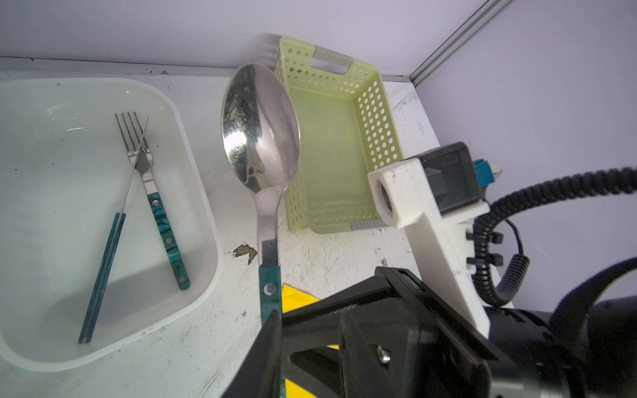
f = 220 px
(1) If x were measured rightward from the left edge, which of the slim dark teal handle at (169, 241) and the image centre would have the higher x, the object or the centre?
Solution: The centre
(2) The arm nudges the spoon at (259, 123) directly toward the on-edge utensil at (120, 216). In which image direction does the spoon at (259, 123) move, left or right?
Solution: Left
